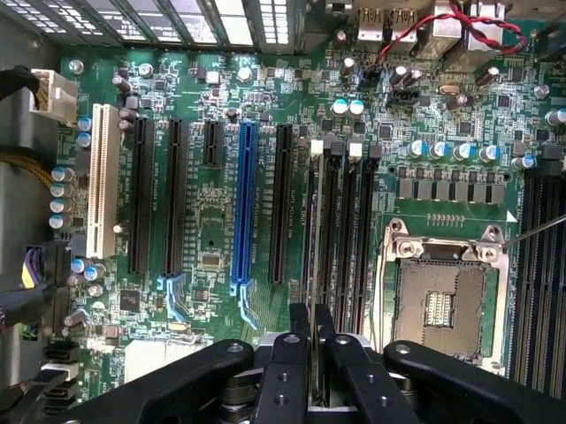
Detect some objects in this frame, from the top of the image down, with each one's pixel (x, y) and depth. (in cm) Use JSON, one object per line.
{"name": "white power connector", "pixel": [63, 94], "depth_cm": 18.6}
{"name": "green motherboard", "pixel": [449, 144], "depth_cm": 20.0}
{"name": "black cable", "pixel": [31, 154], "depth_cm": 19.0}
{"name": "black cable", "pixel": [35, 264], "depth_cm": 17.5}
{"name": "black cable", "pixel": [23, 306], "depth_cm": 14.5}
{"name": "black cable", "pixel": [27, 410], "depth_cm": 18.9}

